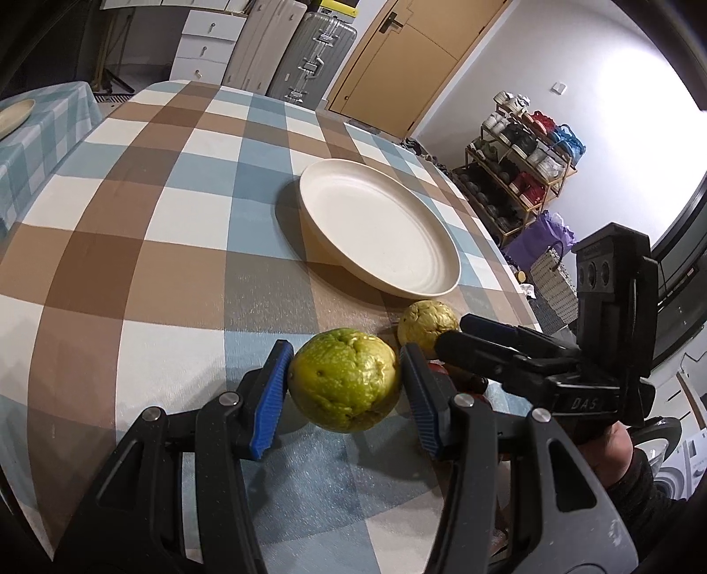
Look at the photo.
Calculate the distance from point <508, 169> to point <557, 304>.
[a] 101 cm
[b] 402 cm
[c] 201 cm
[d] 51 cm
a
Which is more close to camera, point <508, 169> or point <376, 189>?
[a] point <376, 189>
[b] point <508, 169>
a
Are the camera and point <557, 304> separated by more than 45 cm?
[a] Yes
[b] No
a
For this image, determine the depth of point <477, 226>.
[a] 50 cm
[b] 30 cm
a
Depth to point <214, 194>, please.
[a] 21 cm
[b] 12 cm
a
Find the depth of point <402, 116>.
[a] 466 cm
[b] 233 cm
b
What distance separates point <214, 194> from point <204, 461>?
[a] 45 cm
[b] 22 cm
b
